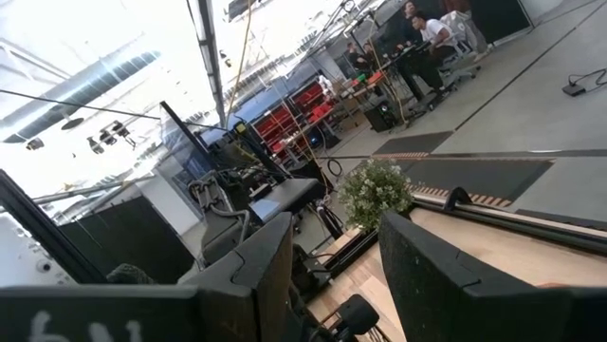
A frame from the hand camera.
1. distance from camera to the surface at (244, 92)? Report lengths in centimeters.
464.0
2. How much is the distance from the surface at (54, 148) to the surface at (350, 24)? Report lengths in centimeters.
437.3
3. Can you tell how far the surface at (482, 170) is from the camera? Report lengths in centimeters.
242.7
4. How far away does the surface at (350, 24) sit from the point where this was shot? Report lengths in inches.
186.2
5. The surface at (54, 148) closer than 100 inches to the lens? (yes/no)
No
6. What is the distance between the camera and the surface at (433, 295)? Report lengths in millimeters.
68
